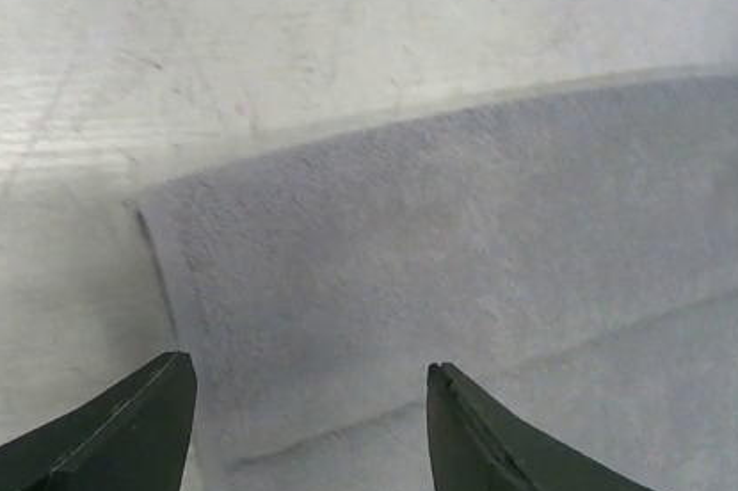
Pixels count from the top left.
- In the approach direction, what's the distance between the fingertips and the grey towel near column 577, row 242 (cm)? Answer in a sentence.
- The forward distance from the fingertips along the gripper's pointing direction to the grey towel near column 577, row 242 is 10.4 cm.
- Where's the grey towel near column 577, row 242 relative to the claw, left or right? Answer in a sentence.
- To line up with the grey towel near column 577, row 242, the gripper must shift right.
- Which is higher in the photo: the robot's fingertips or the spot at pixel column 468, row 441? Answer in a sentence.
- The robot's fingertips are higher in the photo.
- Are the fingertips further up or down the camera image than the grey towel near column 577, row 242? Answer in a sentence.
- In the camera image, the fingertips appear further down.
